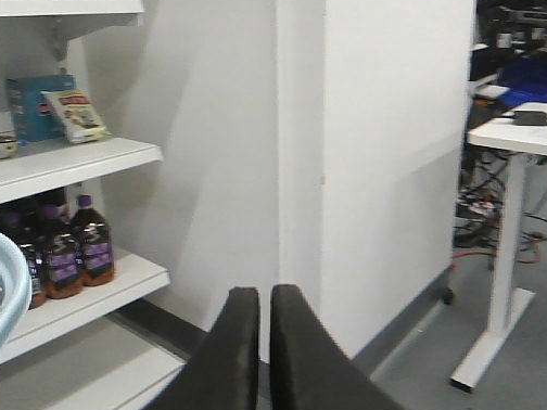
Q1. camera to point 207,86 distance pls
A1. 4.2 feet

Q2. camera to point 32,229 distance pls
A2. 3.7 feet

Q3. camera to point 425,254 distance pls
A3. 5.8 feet

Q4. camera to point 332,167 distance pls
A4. 3.9 feet

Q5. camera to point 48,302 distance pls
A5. 3.8 feet

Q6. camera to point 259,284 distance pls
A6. 4.5 feet

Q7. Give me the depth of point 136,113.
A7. 4.9 feet

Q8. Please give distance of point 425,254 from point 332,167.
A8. 2.4 feet

